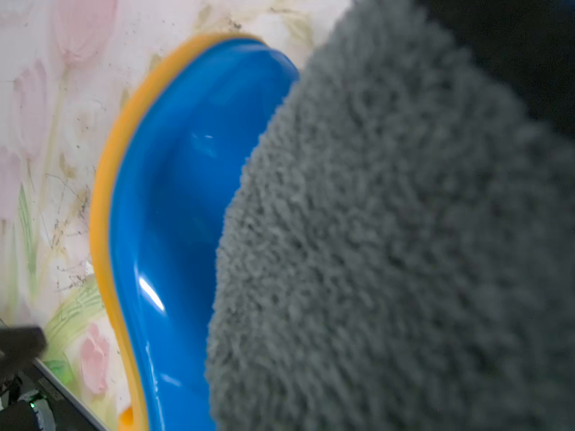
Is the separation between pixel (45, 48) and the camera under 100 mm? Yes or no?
no
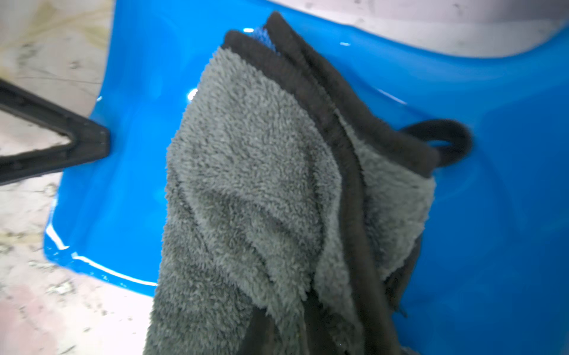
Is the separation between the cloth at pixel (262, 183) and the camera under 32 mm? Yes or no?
no
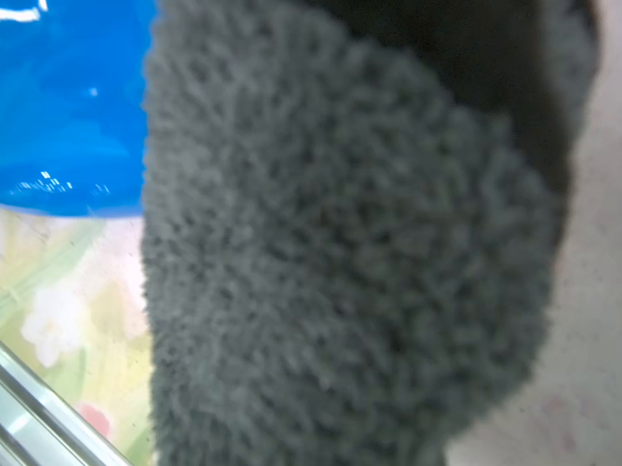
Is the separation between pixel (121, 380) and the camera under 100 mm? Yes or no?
no
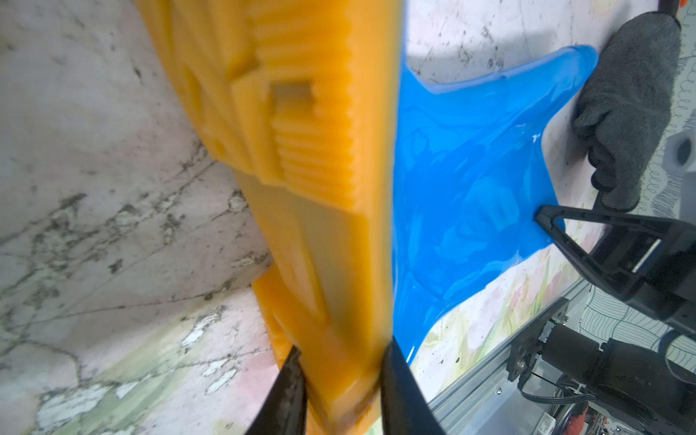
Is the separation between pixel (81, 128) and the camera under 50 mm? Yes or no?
no
